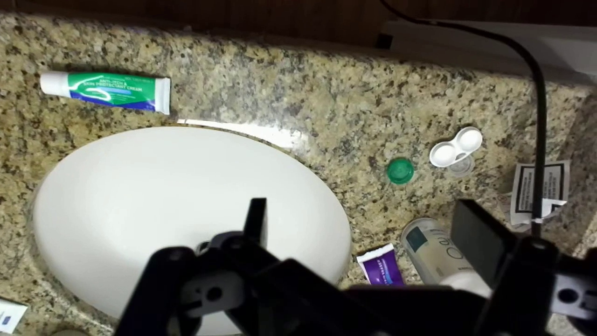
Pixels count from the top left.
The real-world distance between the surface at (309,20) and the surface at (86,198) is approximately 35.2 inches.
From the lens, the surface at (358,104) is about 15.0 inches away.
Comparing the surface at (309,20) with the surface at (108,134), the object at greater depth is the surface at (309,20).
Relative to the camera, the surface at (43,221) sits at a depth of 16.7 inches.
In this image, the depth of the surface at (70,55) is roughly 13.4 inches.
